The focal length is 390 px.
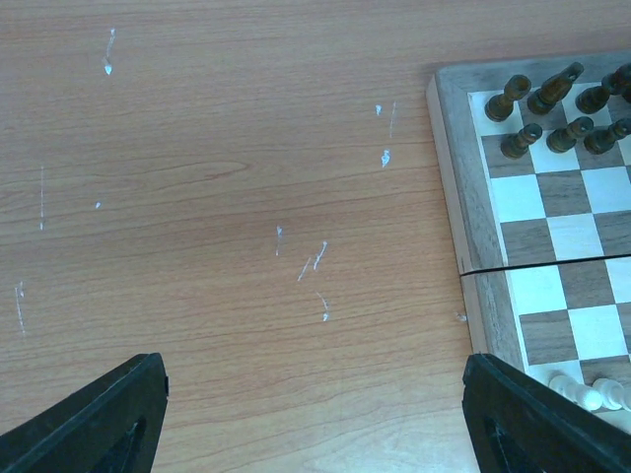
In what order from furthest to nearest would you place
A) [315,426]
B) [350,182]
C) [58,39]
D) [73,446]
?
[58,39], [350,182], [315,426], [73,446]

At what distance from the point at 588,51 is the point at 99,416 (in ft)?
1.26

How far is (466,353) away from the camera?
0.824 feet

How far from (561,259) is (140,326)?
272 mm

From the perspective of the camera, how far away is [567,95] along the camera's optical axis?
0.26 metres

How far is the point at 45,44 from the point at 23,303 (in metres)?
0.20

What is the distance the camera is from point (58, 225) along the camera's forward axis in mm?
265

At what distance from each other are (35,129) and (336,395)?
0.936ft

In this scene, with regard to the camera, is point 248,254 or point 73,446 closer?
point 73,446

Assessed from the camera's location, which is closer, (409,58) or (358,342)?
(358,342)

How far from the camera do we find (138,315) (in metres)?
0.25

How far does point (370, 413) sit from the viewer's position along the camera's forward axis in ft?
0.80

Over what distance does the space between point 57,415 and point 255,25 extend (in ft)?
1.01

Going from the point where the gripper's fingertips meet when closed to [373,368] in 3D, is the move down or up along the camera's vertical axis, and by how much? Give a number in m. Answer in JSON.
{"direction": "down", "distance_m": 0.049}

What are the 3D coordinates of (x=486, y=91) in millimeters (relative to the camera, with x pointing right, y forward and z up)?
(120, 262, 101)

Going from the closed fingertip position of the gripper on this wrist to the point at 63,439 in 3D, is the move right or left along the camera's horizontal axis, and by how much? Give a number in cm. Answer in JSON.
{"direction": "left", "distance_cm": 3.9}

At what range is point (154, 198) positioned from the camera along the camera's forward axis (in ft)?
0.89

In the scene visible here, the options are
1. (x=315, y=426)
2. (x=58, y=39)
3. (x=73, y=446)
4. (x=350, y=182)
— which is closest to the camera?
(x=73, y=446)

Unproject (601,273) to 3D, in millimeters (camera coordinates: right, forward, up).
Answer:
(180, 236, -22)

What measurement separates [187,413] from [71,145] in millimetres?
205

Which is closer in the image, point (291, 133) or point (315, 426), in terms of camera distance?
point (315, 426)

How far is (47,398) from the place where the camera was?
0.24 meters

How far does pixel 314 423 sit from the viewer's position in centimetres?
24.1

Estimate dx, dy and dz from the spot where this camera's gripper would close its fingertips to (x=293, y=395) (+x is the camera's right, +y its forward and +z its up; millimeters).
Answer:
(-13, 149, -66)

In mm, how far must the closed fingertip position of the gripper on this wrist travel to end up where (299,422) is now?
167

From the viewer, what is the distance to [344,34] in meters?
0.30

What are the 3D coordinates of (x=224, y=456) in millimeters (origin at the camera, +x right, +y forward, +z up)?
(-54, 237, -135)
